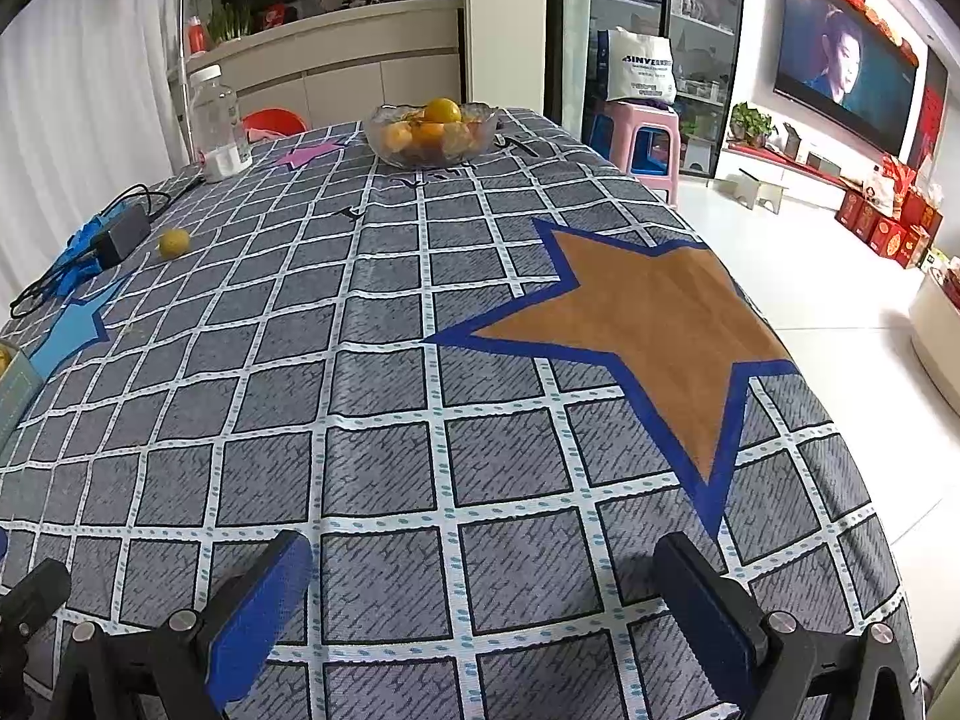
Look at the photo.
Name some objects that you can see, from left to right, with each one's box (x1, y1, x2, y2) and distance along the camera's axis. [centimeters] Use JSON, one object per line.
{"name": "yellow-green fruit", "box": [159, 228, 190, 260], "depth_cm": 23.6}
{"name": "clear plastic bottle", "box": [191, 65, 252, 182], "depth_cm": 34.5}
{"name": "red chair", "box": [242, 108, 310, 136], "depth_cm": 96.9}
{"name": "glass fruit bowl", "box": [364, 103, 499, 169], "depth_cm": 28.6}
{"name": "orange fruit", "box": [381, 121, 413, 153], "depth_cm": 28.6}
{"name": "orange fruit", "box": [412, 121, 445, 147], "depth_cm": 28.8}
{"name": "orange fruit", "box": [423, 98, 462, 123], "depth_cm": 30.3}
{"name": "pink plastic stool", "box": [600, 101, 681, 206], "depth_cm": 118.8}
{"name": "green potted plant", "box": [730, 102, 777, 148], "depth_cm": 153.1}

